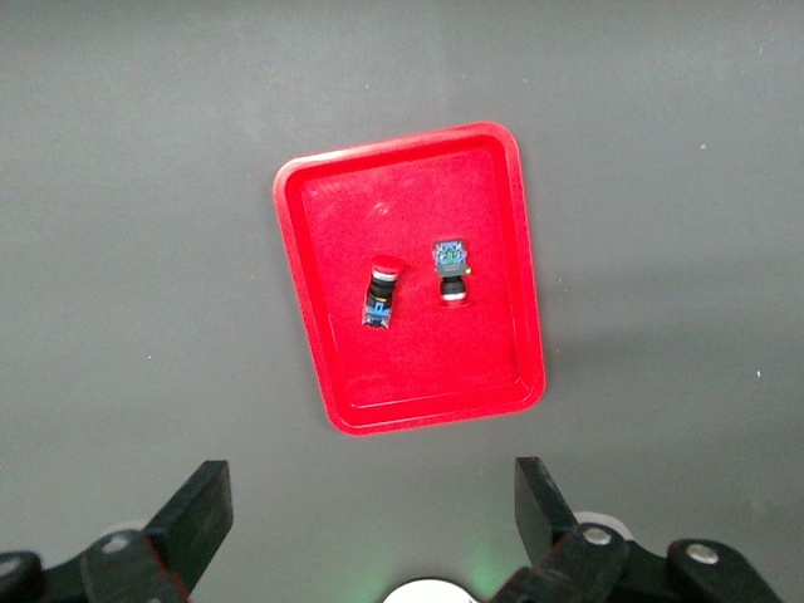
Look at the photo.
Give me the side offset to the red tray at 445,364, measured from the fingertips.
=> About 5.8 cm right.
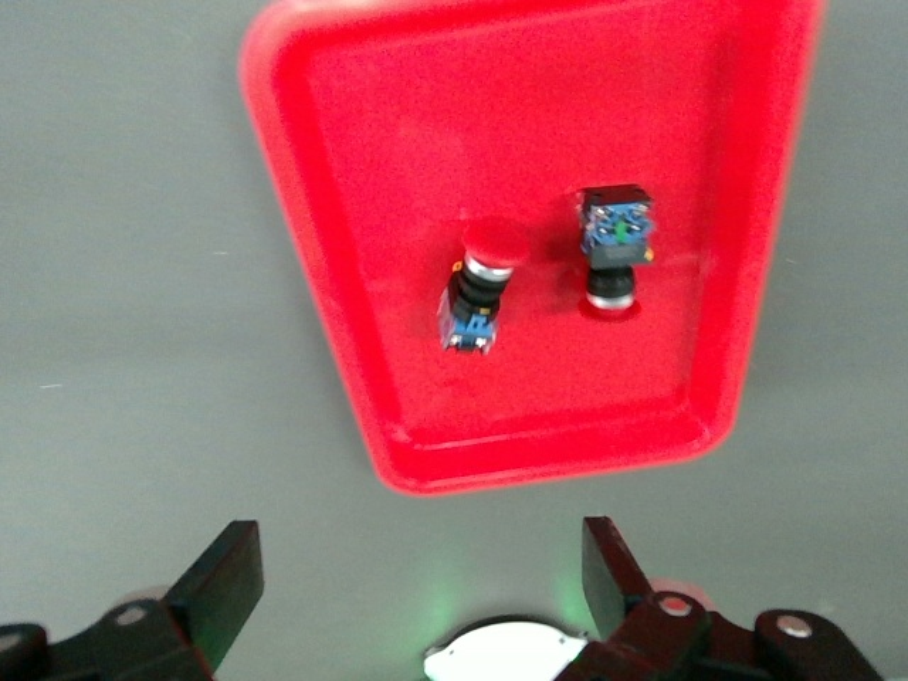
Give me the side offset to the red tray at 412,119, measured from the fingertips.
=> About 1.4 cm left.
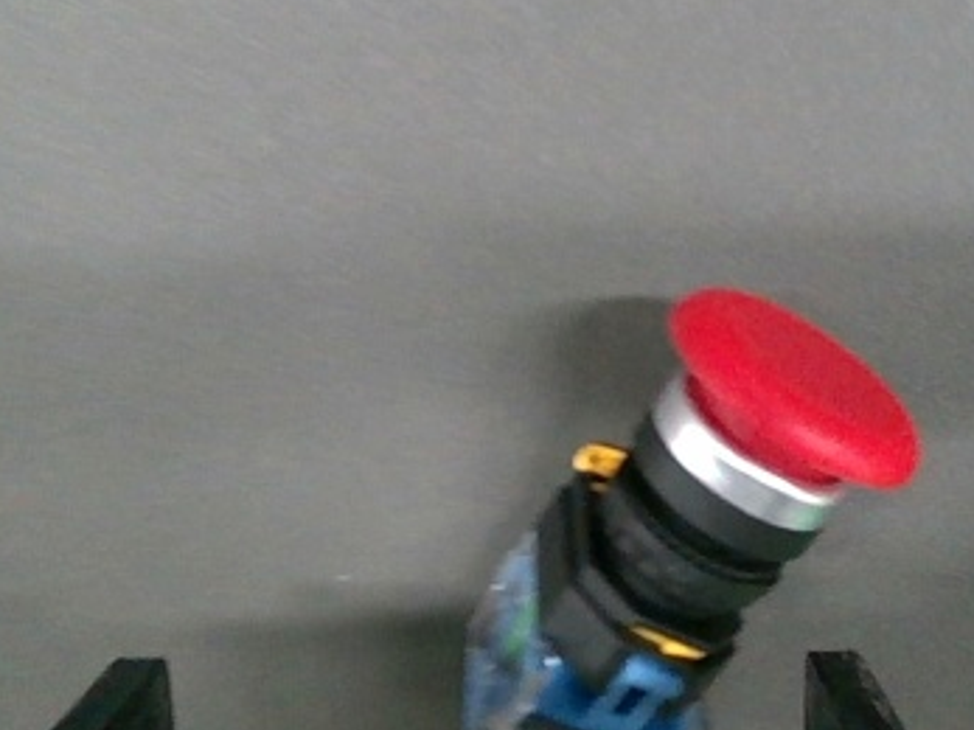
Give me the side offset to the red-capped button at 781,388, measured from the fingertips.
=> About 3.7 cm right.
